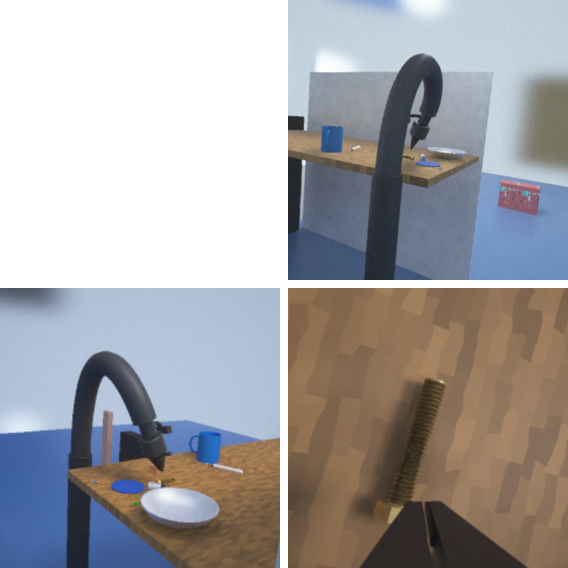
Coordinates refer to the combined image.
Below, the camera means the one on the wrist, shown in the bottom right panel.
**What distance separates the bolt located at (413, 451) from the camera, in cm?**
14 cm.

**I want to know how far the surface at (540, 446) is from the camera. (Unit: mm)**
183 mm.

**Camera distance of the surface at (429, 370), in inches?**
6 in.

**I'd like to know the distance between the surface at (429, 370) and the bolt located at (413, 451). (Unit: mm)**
46 mm.

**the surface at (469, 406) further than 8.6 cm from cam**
Yes.

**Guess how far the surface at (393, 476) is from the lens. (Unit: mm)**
156 mm.

